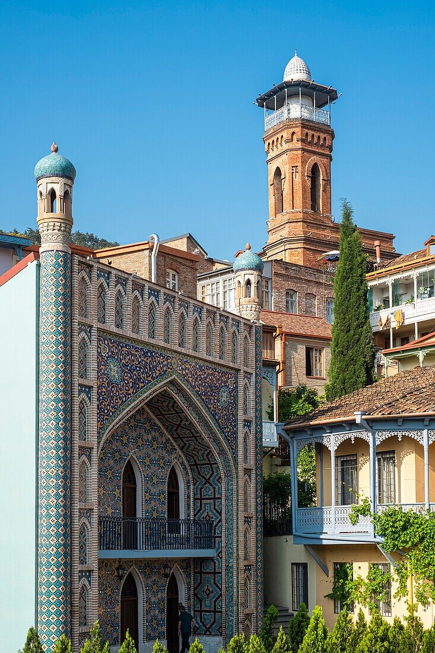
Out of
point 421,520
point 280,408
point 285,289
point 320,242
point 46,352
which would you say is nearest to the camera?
point 46,352

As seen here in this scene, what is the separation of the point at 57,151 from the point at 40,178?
785mm

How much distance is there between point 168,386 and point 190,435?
231cm

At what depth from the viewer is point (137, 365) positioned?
67.7ft

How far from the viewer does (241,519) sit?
23.8 m

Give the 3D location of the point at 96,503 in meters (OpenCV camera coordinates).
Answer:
(-2.26, 3.30, 18.78)

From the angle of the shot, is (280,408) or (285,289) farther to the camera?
(285,289)

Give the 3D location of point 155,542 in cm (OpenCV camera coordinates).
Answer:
(-136, 477, 2223)

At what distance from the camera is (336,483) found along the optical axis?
25.0 metres

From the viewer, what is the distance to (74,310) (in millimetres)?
18734

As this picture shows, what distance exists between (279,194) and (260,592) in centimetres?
3498

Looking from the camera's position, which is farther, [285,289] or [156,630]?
[285,289]

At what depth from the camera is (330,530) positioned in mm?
23859

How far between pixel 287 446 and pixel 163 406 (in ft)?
31.3

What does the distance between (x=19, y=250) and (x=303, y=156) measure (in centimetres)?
2912

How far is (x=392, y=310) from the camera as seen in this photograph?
42.1 metres

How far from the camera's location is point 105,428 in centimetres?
1936

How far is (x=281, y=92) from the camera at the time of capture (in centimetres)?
5619

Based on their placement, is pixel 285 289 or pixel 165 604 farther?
pixel 285 289

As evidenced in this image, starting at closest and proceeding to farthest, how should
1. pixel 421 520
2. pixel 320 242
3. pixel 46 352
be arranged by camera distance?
pixel 46 352
pixel 421 520
pixel 320 242

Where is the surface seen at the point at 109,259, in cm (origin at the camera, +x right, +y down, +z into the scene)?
(-380, -235, 3544)

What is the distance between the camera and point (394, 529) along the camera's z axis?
2230cm

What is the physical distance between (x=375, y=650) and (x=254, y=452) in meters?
7.18
